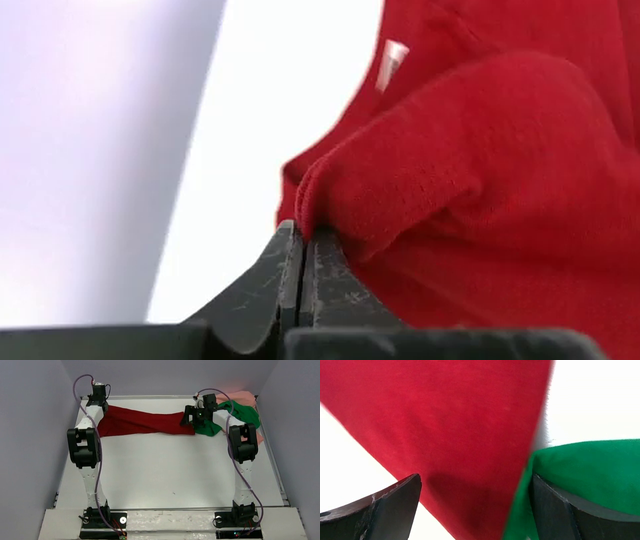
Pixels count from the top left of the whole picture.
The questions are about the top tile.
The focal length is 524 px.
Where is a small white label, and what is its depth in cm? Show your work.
Location: (392, 64)
Endpoints: (386, 88), (397, 43)
Span in pixels = sqrt((397 - 386)**2 + (88 - 43)**2) = 46 px
Real span ~ 2.1 cm
Depth = focal length * real span / span in pixels = 524 * 2.1 / 46 = 23.9 cm
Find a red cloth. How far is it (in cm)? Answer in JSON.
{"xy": [543, 184], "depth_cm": 16.8}
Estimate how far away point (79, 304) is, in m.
0.322
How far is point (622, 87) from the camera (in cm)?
19.5
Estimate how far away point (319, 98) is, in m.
0.262
